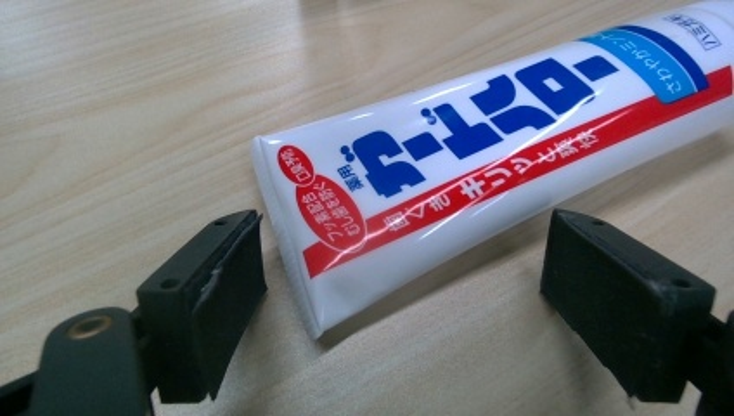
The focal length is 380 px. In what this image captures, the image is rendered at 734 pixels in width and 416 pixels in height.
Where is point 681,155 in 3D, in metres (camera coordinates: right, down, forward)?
(0.109, -0.018, 0.129)

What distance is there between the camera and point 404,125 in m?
0.103

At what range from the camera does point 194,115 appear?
0.136 metres

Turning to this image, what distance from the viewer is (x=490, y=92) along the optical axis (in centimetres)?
10.1

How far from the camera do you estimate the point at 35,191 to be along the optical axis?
0.395ft

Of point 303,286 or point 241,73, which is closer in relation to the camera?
point 303,286

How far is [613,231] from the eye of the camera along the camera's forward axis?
7.7cm

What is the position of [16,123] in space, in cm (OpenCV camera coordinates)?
(-12.5, -3.0, 13.3)

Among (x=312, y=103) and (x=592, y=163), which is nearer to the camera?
(x=592, y=163)

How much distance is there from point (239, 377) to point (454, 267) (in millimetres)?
65

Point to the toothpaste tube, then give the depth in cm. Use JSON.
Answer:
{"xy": [483, 148], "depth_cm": 9.5}

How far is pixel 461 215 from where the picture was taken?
3.64 inches

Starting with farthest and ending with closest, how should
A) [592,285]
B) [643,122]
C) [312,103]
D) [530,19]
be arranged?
[530,19] > [312,103] > [643,122] > [592,285]

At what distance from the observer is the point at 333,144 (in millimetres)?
106

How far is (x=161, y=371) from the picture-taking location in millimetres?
63

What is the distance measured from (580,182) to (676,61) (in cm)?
4.0

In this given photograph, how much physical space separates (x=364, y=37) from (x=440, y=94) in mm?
70

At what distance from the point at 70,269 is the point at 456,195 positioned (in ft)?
0.365
